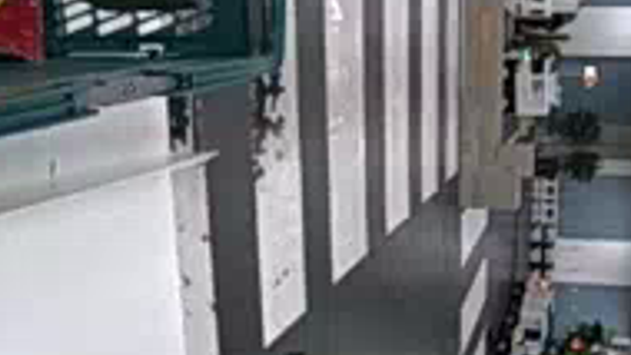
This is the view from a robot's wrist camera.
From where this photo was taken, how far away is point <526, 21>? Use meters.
9.43 metres
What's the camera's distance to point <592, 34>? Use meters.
10.54 metres
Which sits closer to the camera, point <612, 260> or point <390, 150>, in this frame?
point <390, 150>
